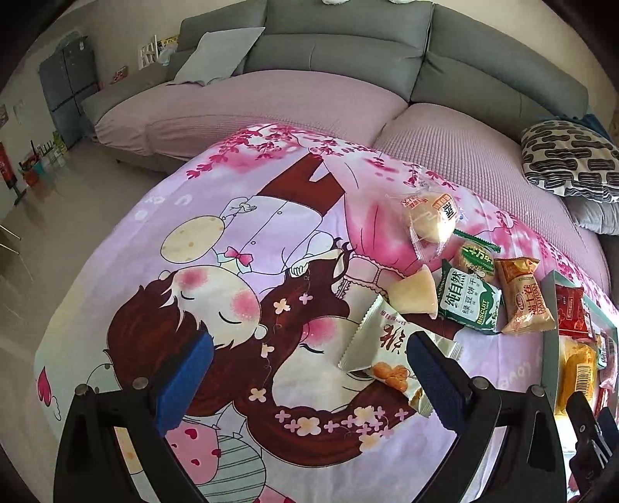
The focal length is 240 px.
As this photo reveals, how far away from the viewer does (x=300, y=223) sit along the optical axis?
0.230 meters

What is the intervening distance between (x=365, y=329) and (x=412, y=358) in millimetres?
78

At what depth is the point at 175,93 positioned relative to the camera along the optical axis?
0.658 meters

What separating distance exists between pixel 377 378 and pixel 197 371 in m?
0.125

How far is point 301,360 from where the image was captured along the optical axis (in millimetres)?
173

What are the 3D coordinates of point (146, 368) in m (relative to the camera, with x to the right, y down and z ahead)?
(-0.134, 0.085, 0.150)

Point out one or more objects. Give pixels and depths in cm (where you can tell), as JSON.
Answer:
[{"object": "orange packet", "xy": [524, 295]}, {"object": "white-silver packet", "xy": [387, 348], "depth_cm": 16.0}, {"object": "wrapped bun", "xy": [430, 219], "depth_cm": 20.3}, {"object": "green biscuit packet", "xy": [468, 301], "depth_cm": 17.2}, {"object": "grey sofa", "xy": [340, 50]}]

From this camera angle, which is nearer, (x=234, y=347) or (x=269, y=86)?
(x=234, y=347)

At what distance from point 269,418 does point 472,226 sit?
0.308 metres

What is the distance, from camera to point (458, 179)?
32.5 centimetres

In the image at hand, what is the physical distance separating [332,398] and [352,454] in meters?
0.048

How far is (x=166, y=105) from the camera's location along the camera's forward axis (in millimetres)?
601

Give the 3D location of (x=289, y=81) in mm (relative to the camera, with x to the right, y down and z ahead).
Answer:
(-63, -602, 600)

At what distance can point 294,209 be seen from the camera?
0.782ft

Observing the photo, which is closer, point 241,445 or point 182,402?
point 182,402

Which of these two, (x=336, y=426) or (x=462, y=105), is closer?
(x=336, y=426)

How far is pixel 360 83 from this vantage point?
628 mm

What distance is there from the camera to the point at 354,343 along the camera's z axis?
0.572 ft
